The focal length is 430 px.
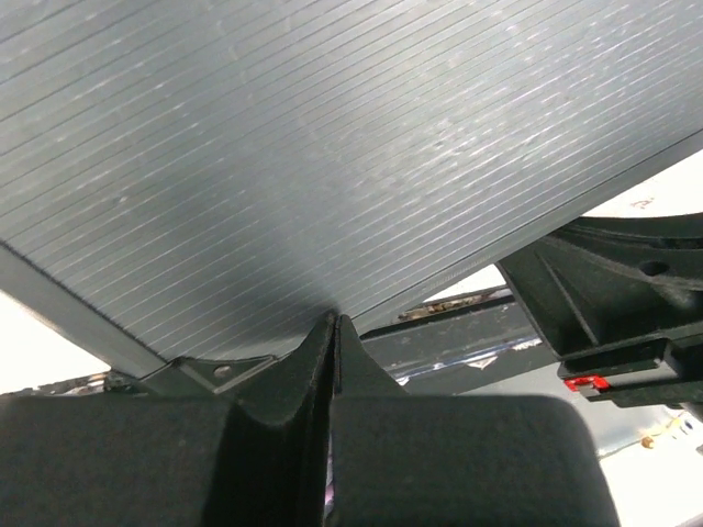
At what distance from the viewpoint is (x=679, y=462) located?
100.9 centimetres

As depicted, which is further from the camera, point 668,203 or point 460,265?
point 668,203

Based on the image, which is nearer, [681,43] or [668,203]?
[681,43]

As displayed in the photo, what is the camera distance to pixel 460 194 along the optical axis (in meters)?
0.132

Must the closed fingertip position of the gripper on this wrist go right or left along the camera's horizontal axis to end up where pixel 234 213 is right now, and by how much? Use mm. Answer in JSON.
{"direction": "left", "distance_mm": 24}

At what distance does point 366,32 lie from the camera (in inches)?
3.58

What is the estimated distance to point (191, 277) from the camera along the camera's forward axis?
117 millimetres

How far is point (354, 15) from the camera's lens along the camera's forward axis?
0.088m

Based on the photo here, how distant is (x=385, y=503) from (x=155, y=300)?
0.105m

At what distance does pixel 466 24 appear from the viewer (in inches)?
3.84

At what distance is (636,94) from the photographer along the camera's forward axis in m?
0.130

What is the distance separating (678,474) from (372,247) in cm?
125.6

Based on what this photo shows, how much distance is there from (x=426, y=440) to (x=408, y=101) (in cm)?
9.1

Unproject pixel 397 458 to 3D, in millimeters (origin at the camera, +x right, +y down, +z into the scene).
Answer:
(3, 14, 31)

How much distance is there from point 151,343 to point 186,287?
24 millimetres

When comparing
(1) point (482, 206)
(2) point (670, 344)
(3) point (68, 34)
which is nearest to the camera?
(3) point (68, 34)

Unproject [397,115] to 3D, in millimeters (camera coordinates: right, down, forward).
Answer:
(10, -38, 106)

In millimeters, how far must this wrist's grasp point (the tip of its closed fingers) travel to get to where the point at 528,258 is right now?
104

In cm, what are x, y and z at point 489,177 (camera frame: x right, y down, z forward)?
(4.1, -2.8, 13.1)

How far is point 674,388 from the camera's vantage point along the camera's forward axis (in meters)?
0.164

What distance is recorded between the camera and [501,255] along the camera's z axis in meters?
0.161

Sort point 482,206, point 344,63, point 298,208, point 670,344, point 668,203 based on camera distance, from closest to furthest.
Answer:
point 344,63 < point 298,208 < point 482,206 < point 670,344 < point 668,203

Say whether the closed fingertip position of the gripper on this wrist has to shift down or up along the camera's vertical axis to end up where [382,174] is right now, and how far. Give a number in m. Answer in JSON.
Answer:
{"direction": "up", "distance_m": 0.044}

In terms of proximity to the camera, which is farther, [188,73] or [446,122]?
[446,122]

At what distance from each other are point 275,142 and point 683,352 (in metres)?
0.170

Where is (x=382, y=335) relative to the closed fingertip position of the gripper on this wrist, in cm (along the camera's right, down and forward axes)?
(2.9, 3.5, 19.7)

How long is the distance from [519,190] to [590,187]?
3.3 centimetres
